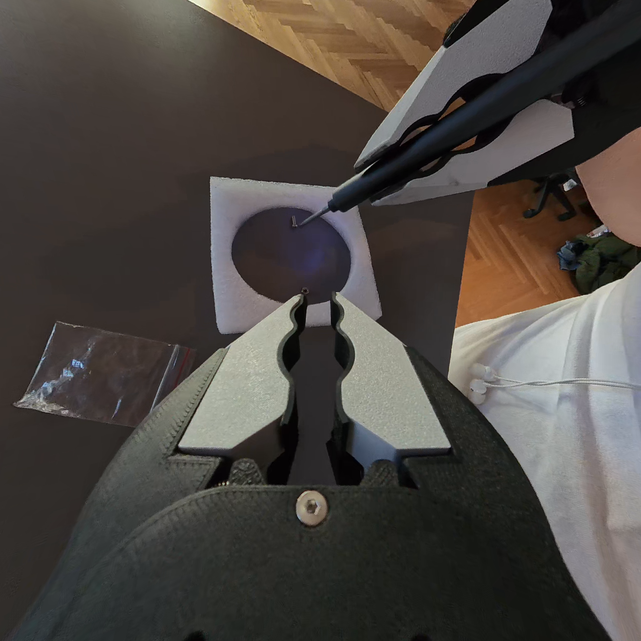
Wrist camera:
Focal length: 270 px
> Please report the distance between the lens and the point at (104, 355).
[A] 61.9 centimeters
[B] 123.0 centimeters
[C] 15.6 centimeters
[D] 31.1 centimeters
C
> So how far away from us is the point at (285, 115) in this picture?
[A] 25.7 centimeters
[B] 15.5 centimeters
A
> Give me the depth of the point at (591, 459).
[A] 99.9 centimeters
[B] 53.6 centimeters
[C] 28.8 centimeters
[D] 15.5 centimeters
D
